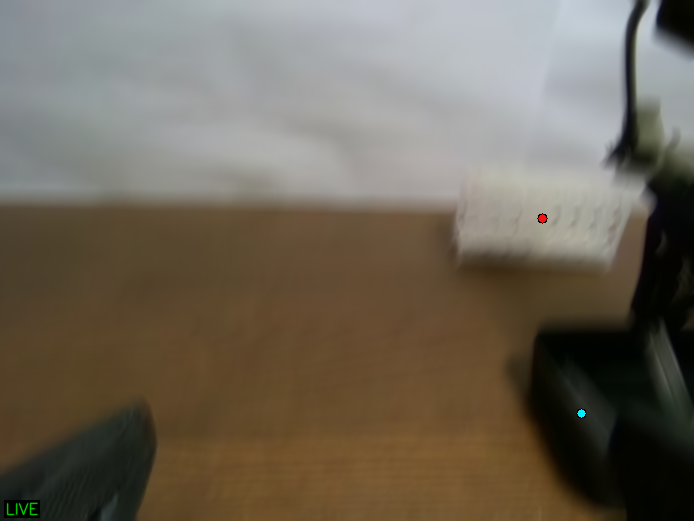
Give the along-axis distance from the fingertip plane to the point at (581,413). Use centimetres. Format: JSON {"result_cm": 15.2}
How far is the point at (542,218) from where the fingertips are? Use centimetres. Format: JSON {"result_cm": 44.8}
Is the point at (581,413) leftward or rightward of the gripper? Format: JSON {"result": "right"}
